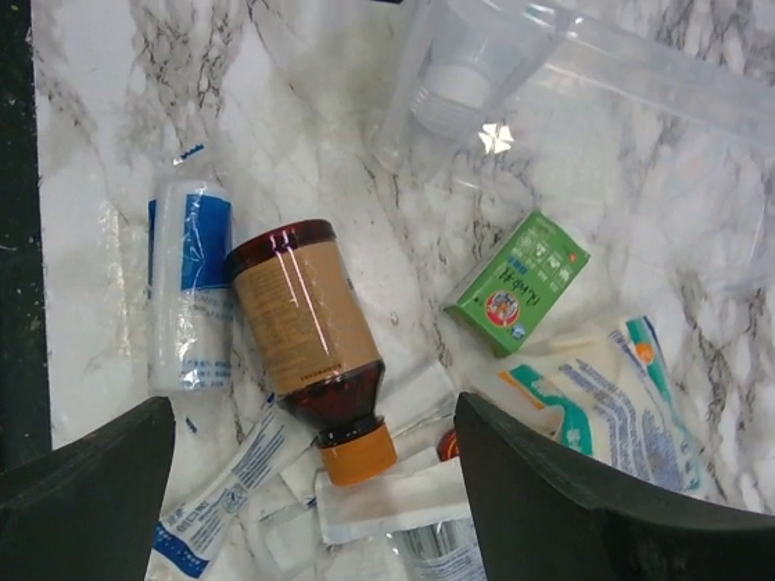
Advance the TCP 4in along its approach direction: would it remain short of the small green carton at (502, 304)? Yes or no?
No
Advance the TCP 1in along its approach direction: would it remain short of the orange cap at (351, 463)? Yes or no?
No
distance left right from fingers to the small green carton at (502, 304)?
Right by 77mm
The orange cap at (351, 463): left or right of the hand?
Right
